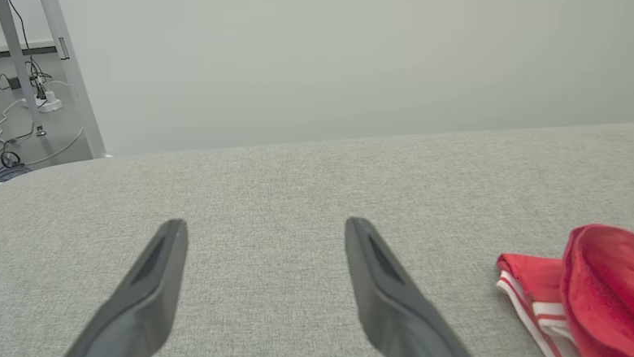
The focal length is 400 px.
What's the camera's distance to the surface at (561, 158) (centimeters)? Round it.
41
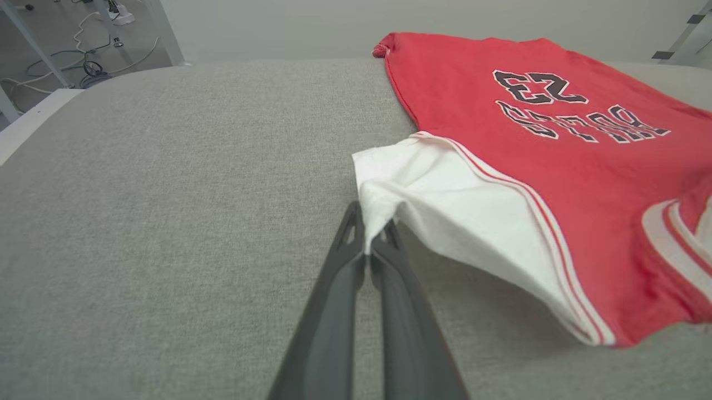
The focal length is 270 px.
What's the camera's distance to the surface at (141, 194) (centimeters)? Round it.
19
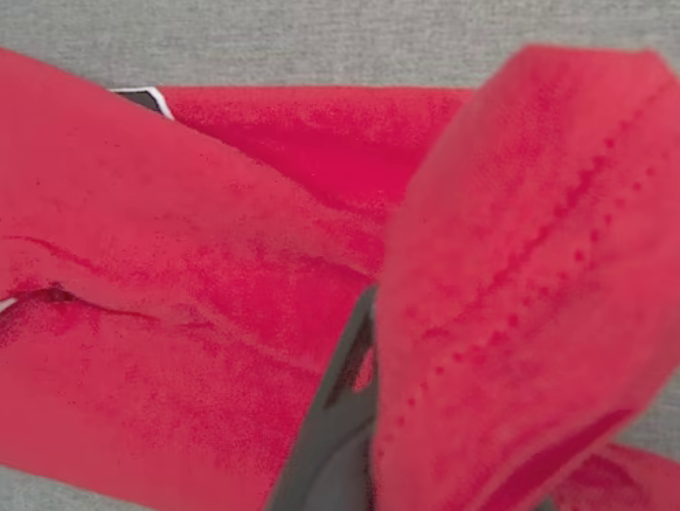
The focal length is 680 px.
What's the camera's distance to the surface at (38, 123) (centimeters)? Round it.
21
